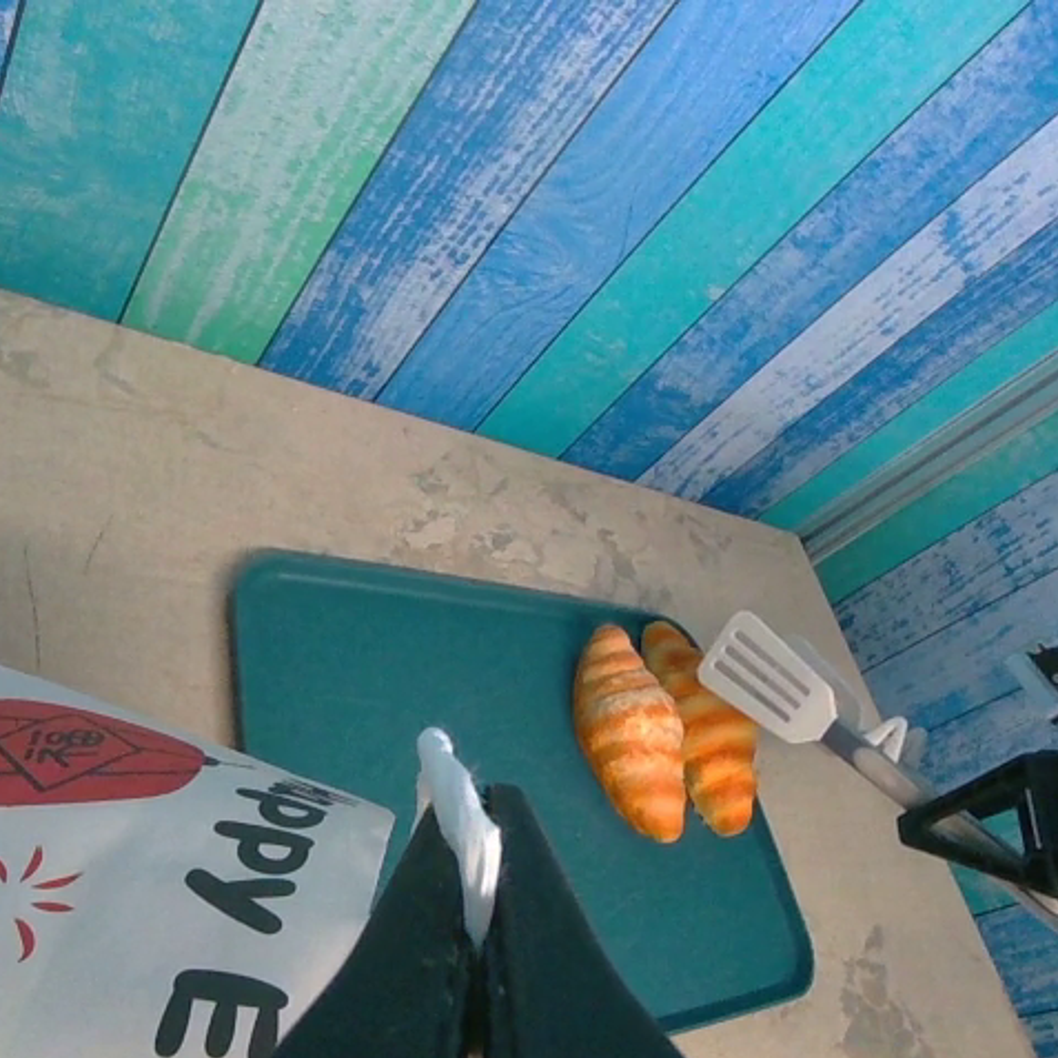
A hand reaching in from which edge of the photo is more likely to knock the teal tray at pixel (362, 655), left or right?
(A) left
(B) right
(A) left
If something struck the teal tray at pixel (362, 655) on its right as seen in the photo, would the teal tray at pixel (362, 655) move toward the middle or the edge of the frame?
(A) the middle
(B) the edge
(B) the edge
